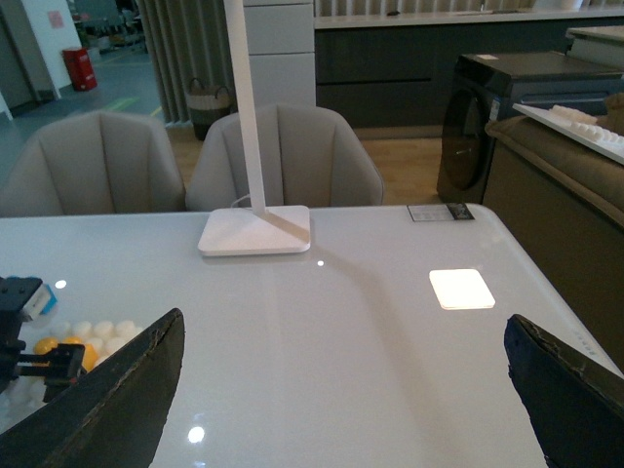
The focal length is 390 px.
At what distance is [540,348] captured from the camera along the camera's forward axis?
86 mm

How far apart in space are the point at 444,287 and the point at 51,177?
3.354ft

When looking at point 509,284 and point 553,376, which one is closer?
point 553,376

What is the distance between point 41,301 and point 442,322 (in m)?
0.54

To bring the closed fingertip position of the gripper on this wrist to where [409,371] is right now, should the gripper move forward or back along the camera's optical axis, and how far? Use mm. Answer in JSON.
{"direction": "forward", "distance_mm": 421}

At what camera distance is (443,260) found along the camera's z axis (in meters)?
0.73

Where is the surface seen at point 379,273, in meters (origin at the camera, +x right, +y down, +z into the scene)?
(0.122, 0.063, 0.703)

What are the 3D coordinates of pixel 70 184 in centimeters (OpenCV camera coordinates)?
(-65.5, -14.6, 104.5)

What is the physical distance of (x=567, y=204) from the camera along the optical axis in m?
1.33

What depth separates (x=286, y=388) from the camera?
505 mm

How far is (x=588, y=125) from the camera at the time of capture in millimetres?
1377

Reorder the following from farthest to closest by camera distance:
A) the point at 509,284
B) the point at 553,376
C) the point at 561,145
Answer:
1. the point at 561,145
2. the point at 509,284
3. the point at 553,376

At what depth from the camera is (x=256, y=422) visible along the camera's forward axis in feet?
1.53

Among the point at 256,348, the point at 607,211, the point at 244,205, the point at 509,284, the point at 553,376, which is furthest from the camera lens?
the point at 607,211

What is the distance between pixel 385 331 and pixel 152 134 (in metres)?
0.81

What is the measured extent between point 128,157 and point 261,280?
0.61 m

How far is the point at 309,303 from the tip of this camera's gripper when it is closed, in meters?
0.55

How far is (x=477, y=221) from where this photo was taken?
0.85 m

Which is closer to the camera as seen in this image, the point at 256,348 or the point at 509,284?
the point at 256,348

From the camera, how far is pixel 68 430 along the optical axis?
0.199ft

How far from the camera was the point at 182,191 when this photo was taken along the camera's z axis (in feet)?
3.32

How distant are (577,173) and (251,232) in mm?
1109

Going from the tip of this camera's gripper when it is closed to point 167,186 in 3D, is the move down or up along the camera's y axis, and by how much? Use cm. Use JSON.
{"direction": "up", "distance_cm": 15.8}

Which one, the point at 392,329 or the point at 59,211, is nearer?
the point at 392,329

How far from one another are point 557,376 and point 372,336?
51.1 centimetres

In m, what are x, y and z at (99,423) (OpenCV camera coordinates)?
(-0.036, 0.032, 0.065)

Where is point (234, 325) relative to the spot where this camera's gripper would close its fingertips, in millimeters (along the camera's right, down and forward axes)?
(-128, 112, 500)
